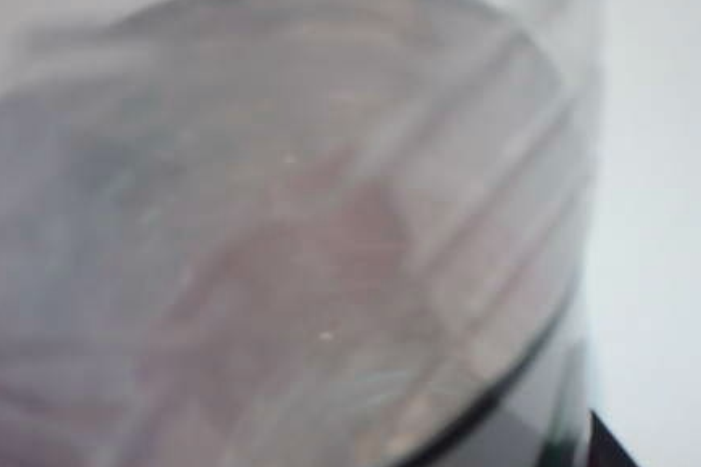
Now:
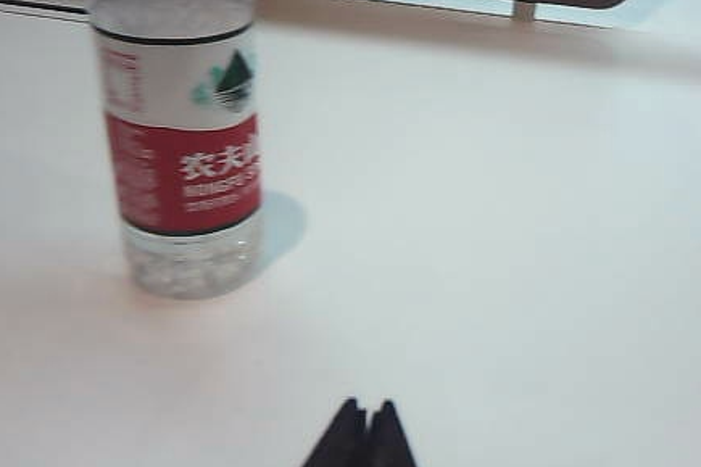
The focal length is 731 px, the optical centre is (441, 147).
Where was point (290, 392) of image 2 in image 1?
out of view
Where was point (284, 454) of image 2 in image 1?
out of view
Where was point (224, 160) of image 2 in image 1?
out of view
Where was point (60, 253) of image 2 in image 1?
out of view
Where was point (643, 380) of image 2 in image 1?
out of view
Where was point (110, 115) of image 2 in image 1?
out of view
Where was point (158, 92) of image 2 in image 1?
out of view
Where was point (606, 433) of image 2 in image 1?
out of view
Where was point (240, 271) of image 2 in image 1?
out of view
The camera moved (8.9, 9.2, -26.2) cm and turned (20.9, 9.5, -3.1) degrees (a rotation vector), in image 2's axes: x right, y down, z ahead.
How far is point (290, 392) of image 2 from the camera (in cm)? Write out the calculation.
Same point in image 1: out of view, so can't triangulate
Depth by eye ~ 29.9 cm
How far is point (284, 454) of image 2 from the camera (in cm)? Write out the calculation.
Same point in image 1: out of view, so can't triangulate
Depth by eye ~ 27.3 cm
